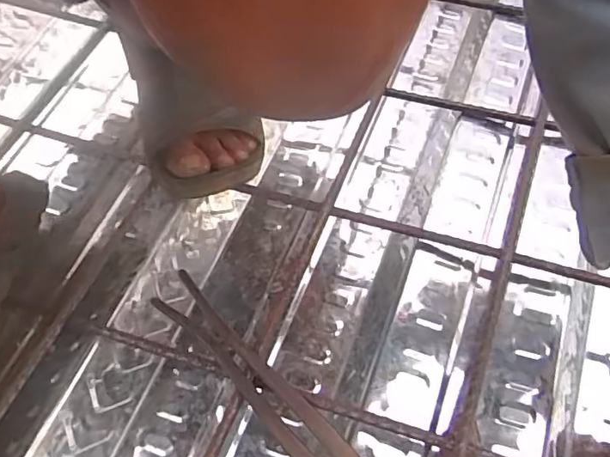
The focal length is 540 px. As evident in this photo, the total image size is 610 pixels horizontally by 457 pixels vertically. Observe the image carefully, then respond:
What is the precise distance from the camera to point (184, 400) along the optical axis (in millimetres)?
435

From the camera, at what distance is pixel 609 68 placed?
24.5 cm

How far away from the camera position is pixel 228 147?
0.481 m

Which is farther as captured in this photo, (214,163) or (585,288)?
(214,163)

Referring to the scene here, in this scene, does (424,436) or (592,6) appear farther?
(424,436)

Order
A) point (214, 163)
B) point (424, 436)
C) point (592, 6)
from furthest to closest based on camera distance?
point (214, 163) > point (424, 436) > point (592, 6)

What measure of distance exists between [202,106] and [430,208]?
213 millimetres

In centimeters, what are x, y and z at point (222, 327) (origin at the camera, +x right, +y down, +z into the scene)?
(-5.5, 6.9, 37.3)

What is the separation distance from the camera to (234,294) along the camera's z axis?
484 mm

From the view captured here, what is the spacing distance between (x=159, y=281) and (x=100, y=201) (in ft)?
0.304

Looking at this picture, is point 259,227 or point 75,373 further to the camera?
point 259,227

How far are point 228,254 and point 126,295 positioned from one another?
99 millimetres

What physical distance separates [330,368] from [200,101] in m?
0.251

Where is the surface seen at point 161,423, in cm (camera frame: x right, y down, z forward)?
(-11.3, 15.4, 42.8)

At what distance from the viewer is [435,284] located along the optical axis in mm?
408

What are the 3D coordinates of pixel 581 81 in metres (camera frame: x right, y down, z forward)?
(0.133, -0.071, 0.257)

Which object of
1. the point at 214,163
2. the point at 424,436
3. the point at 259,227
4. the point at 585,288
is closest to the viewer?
the point at 424,436

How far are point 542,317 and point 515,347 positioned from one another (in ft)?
0.103

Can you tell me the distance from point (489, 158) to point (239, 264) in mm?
243

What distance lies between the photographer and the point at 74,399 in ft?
1.332

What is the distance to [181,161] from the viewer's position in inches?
18.16

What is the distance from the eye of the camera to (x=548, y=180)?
46.5 centimetres

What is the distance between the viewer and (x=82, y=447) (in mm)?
404
